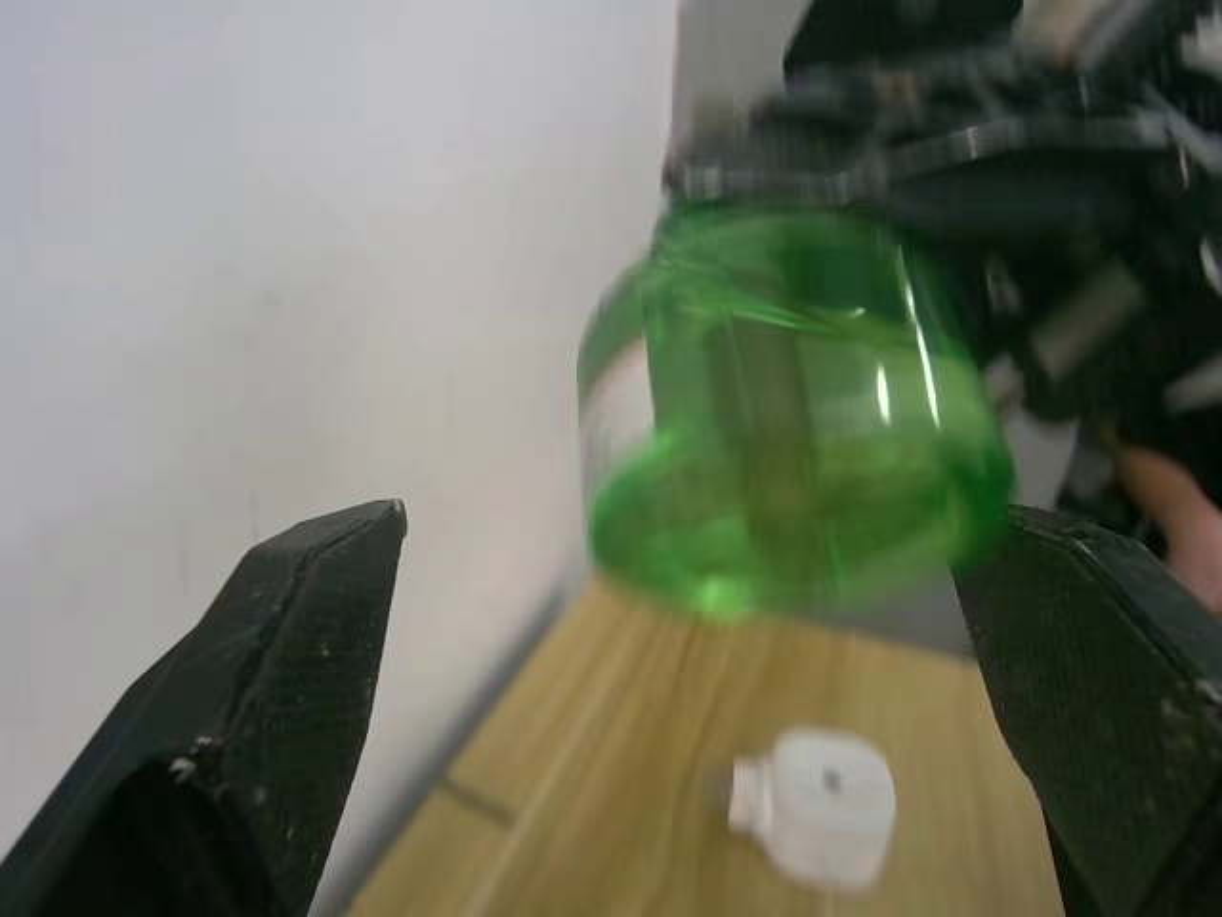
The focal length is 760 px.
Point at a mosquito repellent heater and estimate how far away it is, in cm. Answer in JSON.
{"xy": [812, 812], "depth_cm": 33.6}
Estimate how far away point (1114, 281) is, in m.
0.10
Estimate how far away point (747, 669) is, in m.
0.48
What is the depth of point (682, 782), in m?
0.40
